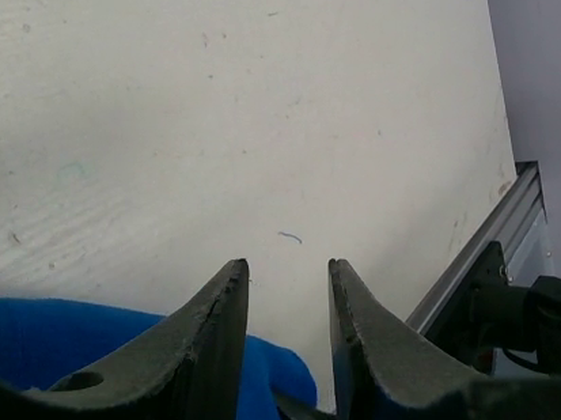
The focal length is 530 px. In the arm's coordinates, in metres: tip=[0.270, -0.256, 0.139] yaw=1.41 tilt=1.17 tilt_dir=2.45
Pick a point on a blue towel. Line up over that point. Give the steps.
Blue towel: at (30, 343)
Where the gripper would land: (70, 246)
Gap right in the image ≈ -0.029 m
Gap up in the image ≈ -0.031 m
Image right, in the arm's axes = (cos(yaw), sin(yaw)) = (cos(1.41), sin(1.41)) = (0.160, 0.987)
Image up, in the arm's axes = (-sin(yaw), cos(yaw)) = (-0.987, 0.160)
Move = gap right * image right + gap up * image up = -0.029 * (0.160, 0.987) + (-0.031) * (-0.987, 0.160) = (0.026, -0.034) m
Goal = tip + move = (0.270, -0.256) + (0.026, -0.034) = (0.296, -0.290) m
Length of the move = sqrt(0.026^2 + (-0.034)^2) = 0.043 m
Lined up before the move (within 0.02 m)? 0.043 >= 0.02, so no
